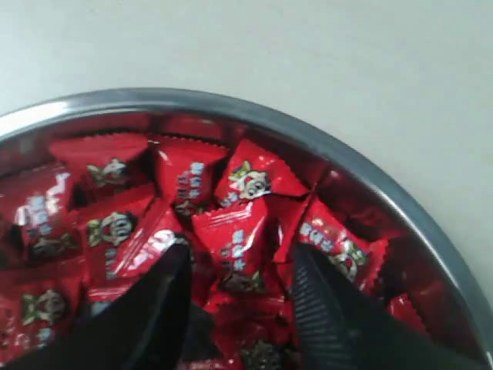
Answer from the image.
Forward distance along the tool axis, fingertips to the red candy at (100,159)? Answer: 1.8 cm
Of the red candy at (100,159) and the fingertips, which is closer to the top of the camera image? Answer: the red candy at (100,159)
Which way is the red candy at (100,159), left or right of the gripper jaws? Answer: left
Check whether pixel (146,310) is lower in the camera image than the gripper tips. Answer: yes
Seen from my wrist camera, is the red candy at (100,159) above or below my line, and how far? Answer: 3.1 cm up
